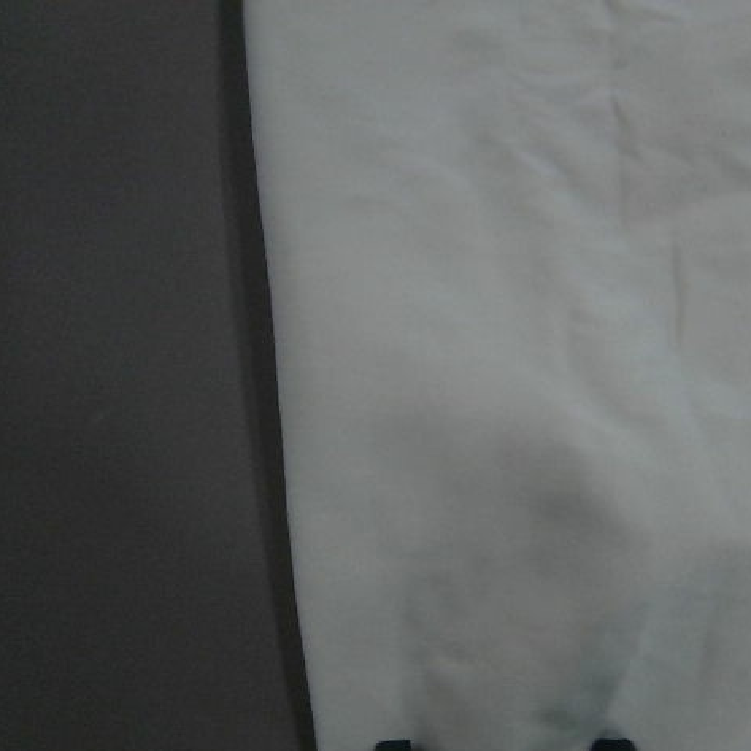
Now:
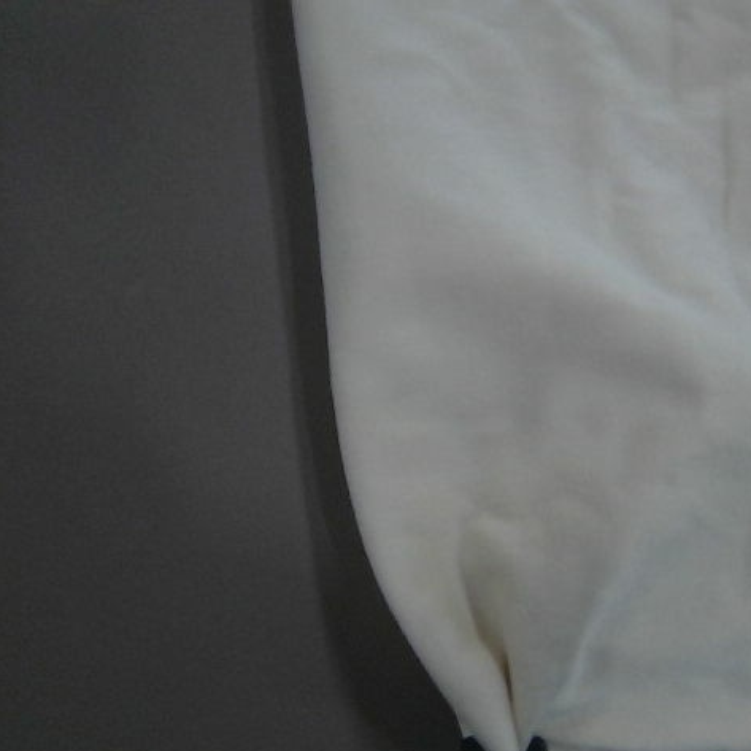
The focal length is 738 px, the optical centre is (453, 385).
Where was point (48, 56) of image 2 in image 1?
[17, 189]
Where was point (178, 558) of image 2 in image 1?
[132, 688]
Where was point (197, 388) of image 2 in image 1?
[156, 513]
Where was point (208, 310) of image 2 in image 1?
[169, 435]
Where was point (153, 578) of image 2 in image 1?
[106, 710]
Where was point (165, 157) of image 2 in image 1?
[130, 285]
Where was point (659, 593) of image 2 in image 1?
[620, 720]
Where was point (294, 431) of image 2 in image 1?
[252, 555]
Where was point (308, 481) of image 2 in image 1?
[266, 607]
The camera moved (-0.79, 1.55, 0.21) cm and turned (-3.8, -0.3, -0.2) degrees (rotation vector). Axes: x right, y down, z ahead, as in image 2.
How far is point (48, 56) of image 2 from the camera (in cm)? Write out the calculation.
Same point in image 1: (17, 189)
Lens distortion: small
Without the rotation = (17, 189) rotated by (3.8, 0.3, 0.2) degrees = (14, 135)
Parallax in y = 135 - 56 = 79 px
Pixels from centre = 135 - 385 = -250 px
Depth = (focal length * move down - pixels from centre * move ahead) / parallax = (738 * 1.55 - (-250) * 0.21) / 79 = (1143.9 - (-52.5)) / 79 = 1196.4 / 79 = 15.1 cm
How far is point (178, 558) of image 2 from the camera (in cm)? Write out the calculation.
Same point in image 1: (132, 688)
Lens distortion: small
Without the rotation = (132, 688) rotated by (3.8, 0.3, 0.2) degrees = (143, 631)
Parallax in y = 631 - 558 = 73 px
Pixels from centre = 631 - 385 = 246 px
Depth = (focal length * move down - pixels from centre * move ahead) / parallax = (738 * 1.55 - 246 * 0.21) / 73 = (1143.9 - 51.66) / 73 = 1092.24 / 73 = 15.0 cm
